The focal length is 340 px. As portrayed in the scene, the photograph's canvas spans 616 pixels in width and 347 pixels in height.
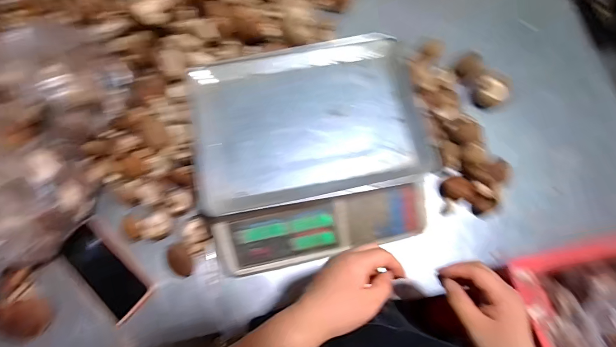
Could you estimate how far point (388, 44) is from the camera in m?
0.529

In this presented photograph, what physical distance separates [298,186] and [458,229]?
1.020 ft

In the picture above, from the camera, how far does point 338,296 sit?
1.061 ft

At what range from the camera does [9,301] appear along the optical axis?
19.98 inches

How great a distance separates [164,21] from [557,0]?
78.2cm

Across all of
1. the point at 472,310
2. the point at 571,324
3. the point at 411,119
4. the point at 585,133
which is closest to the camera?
the point at 472,310

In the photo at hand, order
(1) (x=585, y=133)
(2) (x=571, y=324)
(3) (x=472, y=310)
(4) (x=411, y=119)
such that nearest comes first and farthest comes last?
(3) (x=472, y=310)
(4) (x=411, y=119)
(2) (x=571, y=324)
(1) (x=585, y=133)

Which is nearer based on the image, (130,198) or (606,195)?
(130,198)

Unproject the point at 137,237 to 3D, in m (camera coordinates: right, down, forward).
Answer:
(-0.269, 0.100, 0.527)

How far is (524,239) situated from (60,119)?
2.566 ft

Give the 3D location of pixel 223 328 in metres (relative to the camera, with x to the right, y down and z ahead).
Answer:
(-0.136, 0.248, 0.537)

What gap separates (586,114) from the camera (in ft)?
2.142

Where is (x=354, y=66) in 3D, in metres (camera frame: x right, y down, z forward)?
(0.073, -0.170, 0.531)

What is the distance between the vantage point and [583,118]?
64.8 centimetres

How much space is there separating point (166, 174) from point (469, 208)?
521mm

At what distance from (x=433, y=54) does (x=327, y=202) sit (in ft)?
1.167

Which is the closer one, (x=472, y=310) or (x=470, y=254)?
(x=472, y=310)

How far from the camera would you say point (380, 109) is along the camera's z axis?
1.677 ft

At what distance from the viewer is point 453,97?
581mm

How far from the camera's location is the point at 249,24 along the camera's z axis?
578 mm

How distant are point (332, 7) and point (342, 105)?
29.0cm

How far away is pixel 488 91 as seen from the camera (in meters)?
0.605

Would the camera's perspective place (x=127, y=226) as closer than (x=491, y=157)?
Yes
